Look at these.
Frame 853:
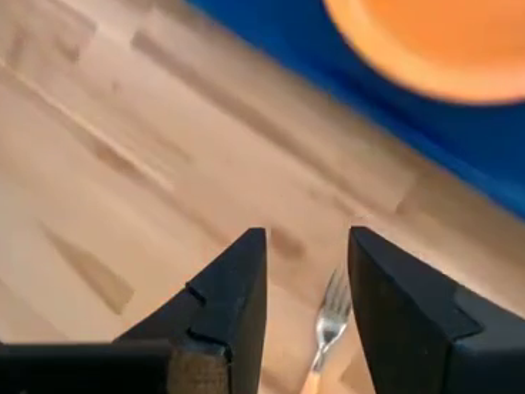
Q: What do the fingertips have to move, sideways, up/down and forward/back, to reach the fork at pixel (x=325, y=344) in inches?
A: Right by 1.4 inches, down by 8.6 inches, forward by 8.5 inches
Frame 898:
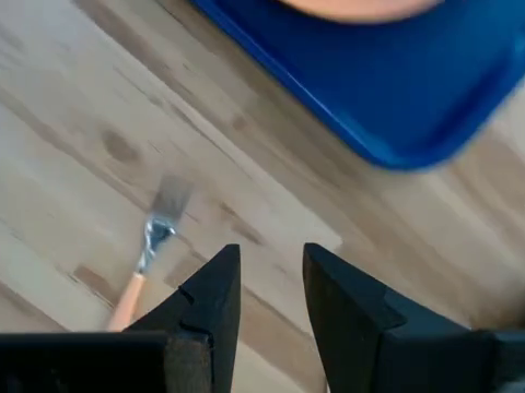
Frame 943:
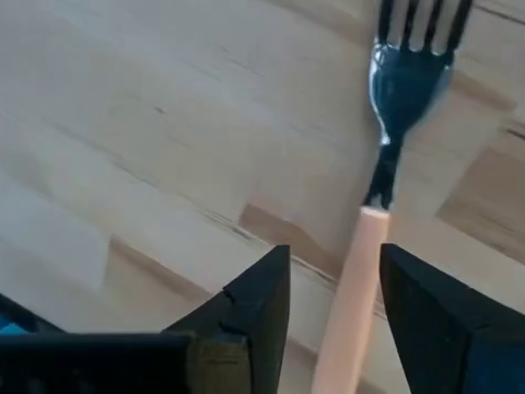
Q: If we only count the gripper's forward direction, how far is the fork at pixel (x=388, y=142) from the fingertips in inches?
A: About 0.7 inches
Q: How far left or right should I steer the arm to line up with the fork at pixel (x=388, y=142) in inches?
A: Right by 0.6 inches
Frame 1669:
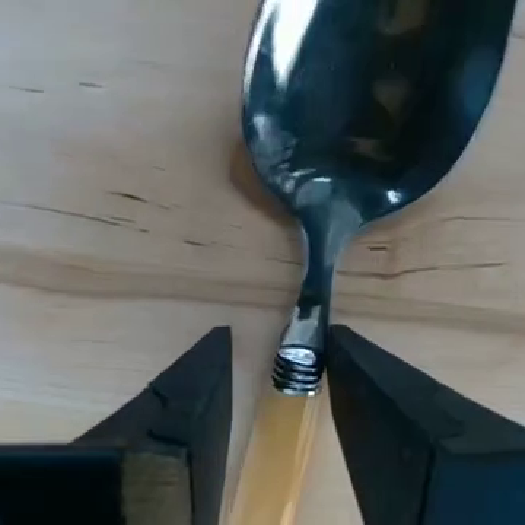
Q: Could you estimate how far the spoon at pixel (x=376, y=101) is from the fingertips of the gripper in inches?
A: About 2.2 inches
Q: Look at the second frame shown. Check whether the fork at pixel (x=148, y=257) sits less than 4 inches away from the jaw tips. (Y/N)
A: N
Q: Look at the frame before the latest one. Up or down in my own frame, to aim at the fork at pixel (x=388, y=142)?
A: Up
